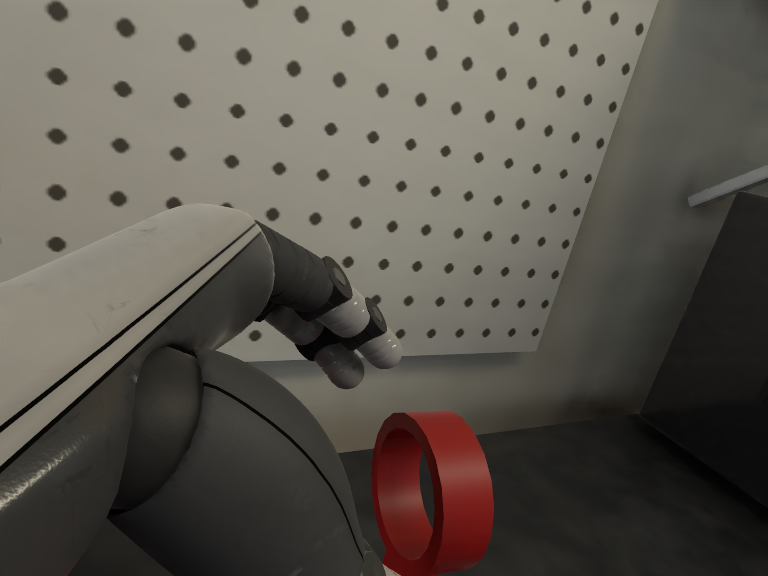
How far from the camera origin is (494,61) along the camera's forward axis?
46.3 cm

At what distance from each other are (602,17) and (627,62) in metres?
0.060

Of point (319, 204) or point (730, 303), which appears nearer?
point (319, 204)

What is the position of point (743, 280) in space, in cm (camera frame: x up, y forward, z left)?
(0.8, 52.1, -36.3)

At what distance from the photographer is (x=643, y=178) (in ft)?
2.099

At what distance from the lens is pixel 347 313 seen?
0.236 meters

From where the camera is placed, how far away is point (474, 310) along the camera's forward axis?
0.572 m

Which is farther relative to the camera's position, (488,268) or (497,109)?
(488,268)

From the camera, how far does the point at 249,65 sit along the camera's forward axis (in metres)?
0.378

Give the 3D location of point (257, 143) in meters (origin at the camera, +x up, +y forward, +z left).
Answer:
(0.113, 0.402, 0.099)

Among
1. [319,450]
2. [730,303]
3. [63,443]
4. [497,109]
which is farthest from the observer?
[730,303]

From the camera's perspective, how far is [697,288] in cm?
56.1

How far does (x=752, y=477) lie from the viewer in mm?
508

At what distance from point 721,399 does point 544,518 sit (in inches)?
9.83

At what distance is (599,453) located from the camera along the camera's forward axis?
0.549m

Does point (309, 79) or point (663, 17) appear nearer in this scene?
point (309, 79)

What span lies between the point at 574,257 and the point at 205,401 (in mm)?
611

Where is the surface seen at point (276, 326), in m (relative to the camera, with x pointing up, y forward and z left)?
(-0.019, 0.255, 0.053)

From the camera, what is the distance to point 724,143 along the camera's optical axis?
681 mm

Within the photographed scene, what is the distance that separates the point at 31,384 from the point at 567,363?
719 millimetres

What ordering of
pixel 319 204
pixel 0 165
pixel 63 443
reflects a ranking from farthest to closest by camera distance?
pixel 319 204 → pixel 0 165 → pixel 63 443

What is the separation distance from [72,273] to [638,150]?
0.654 metres

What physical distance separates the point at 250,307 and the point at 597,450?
0.516m
